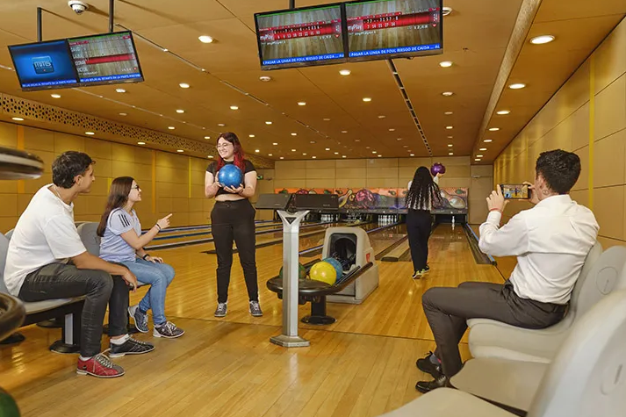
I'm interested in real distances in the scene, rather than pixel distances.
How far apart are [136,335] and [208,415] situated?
1.31m

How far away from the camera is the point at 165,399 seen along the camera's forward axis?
216cm

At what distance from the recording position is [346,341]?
9.96 feet

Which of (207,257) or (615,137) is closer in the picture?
(615,137)

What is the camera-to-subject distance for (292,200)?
2.86 m

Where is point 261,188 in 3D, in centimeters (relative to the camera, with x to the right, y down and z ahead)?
(-222, -87, 2060)

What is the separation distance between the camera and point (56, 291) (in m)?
2.42

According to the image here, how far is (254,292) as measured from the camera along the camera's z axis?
363 centimetres

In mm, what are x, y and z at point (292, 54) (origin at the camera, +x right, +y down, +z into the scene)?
(-151, -1150, 3597)

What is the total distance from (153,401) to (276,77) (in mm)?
5058

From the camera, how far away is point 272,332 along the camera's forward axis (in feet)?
10.5

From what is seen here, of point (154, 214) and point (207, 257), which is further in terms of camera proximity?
point (154, 214)

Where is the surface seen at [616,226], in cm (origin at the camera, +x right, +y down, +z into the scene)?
(221, 13, 348)

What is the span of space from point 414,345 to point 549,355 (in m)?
1.28

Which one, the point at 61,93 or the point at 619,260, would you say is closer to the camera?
the point at 619,260

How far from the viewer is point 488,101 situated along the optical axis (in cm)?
787

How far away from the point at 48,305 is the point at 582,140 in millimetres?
4498

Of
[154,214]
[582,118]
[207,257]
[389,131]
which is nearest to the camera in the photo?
[582,118]

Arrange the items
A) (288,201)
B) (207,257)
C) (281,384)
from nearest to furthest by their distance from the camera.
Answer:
(281,384), (288,201), (207,257)

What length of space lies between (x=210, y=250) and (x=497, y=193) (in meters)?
6.40

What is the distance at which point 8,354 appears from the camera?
2.71 meters

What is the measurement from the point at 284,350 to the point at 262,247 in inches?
246

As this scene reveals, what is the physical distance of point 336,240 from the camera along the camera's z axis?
452 cm
